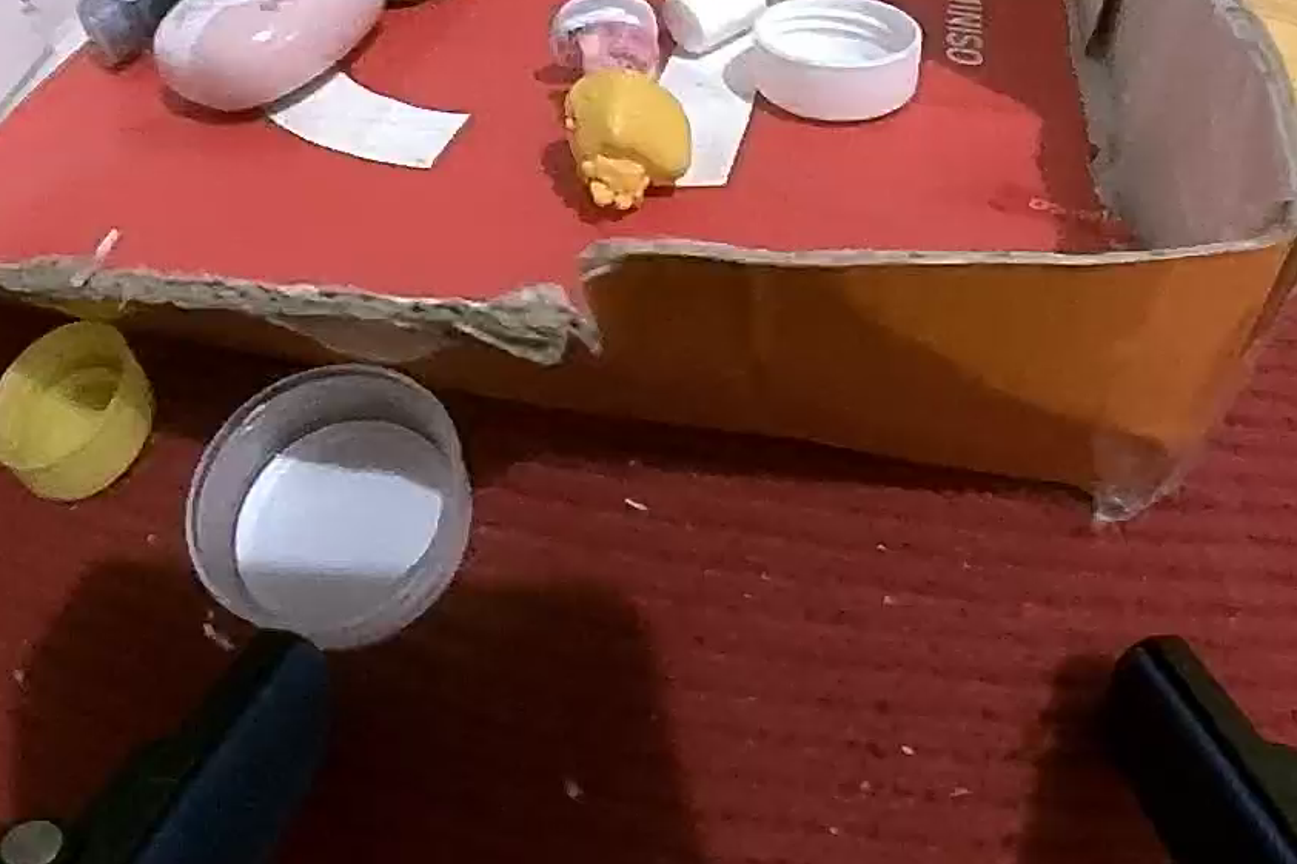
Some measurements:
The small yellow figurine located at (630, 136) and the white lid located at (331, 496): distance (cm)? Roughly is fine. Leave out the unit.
7
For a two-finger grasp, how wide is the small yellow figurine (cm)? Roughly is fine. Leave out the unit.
2
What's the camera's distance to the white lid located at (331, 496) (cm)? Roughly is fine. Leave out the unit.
13
